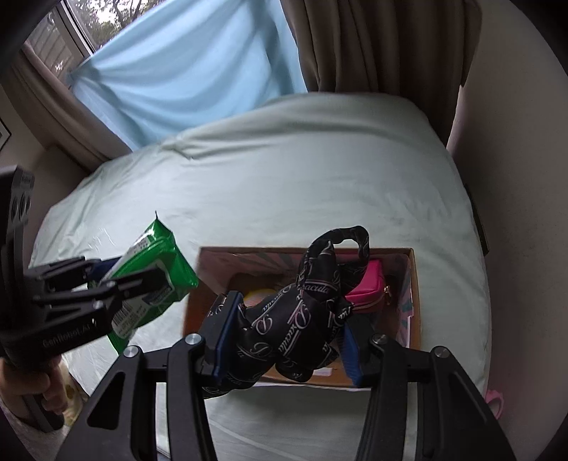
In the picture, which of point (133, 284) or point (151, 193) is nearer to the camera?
point (133, 284)

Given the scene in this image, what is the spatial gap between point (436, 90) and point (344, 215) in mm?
560

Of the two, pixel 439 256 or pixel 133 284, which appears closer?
pixel 133 284

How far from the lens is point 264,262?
30.3 cm

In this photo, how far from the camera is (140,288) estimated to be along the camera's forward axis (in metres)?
0.13

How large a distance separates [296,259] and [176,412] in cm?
24.5

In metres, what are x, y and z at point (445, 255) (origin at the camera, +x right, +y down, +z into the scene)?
(0.262, 0.025, 0.280)

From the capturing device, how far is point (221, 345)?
71 mm

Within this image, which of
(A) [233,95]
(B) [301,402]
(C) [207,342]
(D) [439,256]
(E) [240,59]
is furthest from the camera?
(A) [233,95]

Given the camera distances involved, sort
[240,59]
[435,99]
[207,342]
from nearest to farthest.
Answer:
[207,342] → [435,99] → [240,59]

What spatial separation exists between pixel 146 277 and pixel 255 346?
105mm

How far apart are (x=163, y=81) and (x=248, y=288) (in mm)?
947

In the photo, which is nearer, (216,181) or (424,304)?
(424,304)

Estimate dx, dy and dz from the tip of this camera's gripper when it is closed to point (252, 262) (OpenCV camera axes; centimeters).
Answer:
(-4.6, -0.5, 17.9)

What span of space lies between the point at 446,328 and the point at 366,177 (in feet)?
0.99

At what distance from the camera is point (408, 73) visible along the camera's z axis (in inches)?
17.04

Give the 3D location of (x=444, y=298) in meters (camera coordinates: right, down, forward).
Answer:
(0.243, 0.088, 0.255)

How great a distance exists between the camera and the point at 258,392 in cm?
27.4

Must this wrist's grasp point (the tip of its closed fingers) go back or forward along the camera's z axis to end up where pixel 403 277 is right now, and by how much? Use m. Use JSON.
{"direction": "forward", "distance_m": 0.115}

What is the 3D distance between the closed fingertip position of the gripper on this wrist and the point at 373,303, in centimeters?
13.5

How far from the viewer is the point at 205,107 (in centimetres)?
79.1

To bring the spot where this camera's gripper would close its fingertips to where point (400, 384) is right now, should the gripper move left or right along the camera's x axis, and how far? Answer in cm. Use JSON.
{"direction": "right", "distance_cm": 3.4}

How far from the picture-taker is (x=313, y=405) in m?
0.24

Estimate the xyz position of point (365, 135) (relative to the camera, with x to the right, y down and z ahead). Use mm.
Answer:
(187, -240, 430)

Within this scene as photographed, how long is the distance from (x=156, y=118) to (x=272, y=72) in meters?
0.61

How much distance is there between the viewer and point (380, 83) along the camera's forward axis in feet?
1.60

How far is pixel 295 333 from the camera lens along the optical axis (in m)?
0.08
